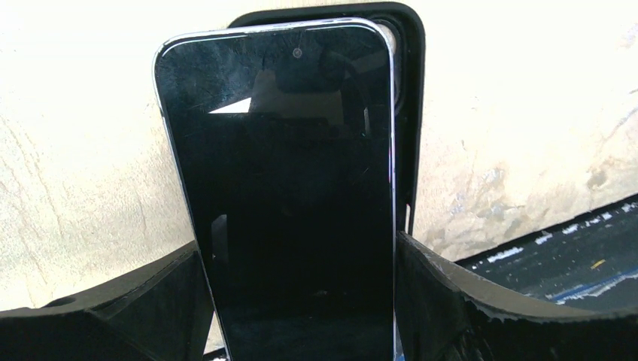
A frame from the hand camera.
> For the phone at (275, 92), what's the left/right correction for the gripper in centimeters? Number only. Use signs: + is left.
+0.6
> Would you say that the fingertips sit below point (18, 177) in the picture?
yes
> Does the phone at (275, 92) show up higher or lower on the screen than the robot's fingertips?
higher
